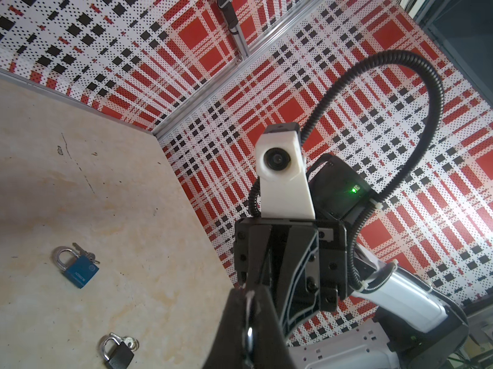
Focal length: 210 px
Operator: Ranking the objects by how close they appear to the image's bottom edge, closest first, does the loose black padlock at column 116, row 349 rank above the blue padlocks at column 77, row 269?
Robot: Yes.
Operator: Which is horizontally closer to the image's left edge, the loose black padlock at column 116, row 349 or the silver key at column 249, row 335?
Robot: The loose black padlock.
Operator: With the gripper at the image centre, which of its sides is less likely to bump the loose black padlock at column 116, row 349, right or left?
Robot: Right.
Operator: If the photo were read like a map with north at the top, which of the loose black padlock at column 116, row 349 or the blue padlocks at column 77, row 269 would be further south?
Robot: The loose black padlock.
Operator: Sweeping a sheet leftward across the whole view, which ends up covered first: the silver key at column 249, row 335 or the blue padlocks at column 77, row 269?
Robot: The silver key.
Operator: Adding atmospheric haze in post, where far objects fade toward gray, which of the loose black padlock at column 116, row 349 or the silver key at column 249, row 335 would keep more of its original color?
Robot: The silver key.
